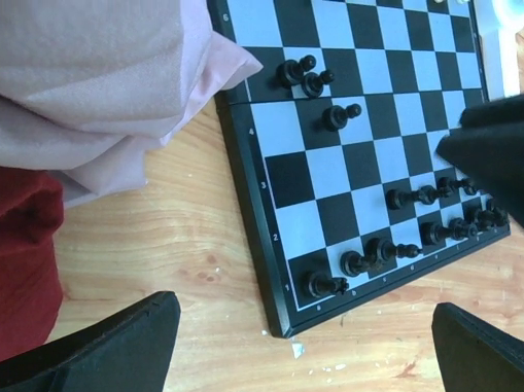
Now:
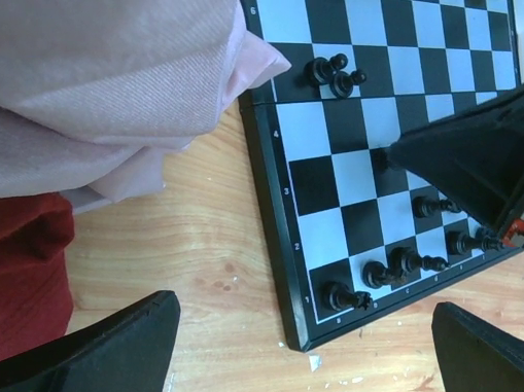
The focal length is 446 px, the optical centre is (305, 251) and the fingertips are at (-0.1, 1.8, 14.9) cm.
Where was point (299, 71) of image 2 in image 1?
[272, 73]
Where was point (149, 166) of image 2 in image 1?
[132, 161]
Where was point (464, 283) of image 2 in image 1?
[440, 272]
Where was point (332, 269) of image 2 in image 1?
[310, 258]
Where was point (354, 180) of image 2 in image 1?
[328, 174]
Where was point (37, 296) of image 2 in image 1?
[29, 282]
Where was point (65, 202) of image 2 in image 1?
[57, 183]
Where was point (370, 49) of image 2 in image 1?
[338, 52]
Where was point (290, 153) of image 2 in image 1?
[266, 150]
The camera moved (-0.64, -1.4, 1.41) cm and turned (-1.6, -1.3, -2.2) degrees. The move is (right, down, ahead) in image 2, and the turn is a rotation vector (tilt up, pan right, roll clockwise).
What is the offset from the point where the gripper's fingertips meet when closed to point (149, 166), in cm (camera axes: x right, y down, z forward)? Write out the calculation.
Same point in image 1: (132, 161)
Lens distortion: small
Corrected for the turn = (132, 161) rotated by (1.6, 1.3, 2.2) degrees = (146, 142)
Disparity in y = 142 - 166 = -24 px
Pixels from centre = 142 - 251 = -109 px
Depth = (focal length * move down - pixels from centre * move ahead) / disparity = (446 * (-1.4) - (-109) * 1.41) / (-24) = (-624.4 - (-153.69)) / (-24) = -470.71 / (-24) = 19.6 cm
Right of the camera = (x - centre x) * depth / focal length = (149 - 305) * 19.6 / 446 = -6.9 cm
Down from the camera = (y - centre y) * depth / focal length = (166 - 251) * 19.6 / 446 = -3.7 cm
Offset = (right, down, depth) - fingertips = (-6.9, -3.7, 19.6) - (-0.1, 1.8, 14.9) = (-6.8, -5.5, 4.7) cm
Would the fingertips close on that exact spot? no
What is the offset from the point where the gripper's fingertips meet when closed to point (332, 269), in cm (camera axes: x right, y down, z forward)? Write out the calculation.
Same point in image 1: (310, 258)
Lens distortion: small
Corrected for the turn = (310, 258) rotated by (1.6, 1.3, 2.2) degrees = (320, 246)
Disparity in y = 246 - 269 = -23 px
Pixels from centre = 246 - 251 = -5 px
Depth = (focal length * move down - pixels from centre * move ahead) / disparity = (446 * (-1.4) - (-5) * 1.41) / (-23) = (-624.4 - (-7.05)) / (-23) = -617.35 / (-23) = 26.8 cm
Right of the camera = (x - centre x) * depth / focal length = (332 - 305) * 26.8 / 446 = 1.6 cm
Down from the camera = (y - centre y) * depth / focal length = (269 - 251) * 26.8 / 446 = 1.1 cm
Offset = (right, down, depth) - fingertips = (1.6, 1.1, 26.8) - (-0.1, 1.8, 14.9) = (1.7, -0.7, 11.9) cm
Would the fingertips close on that exact spot? no
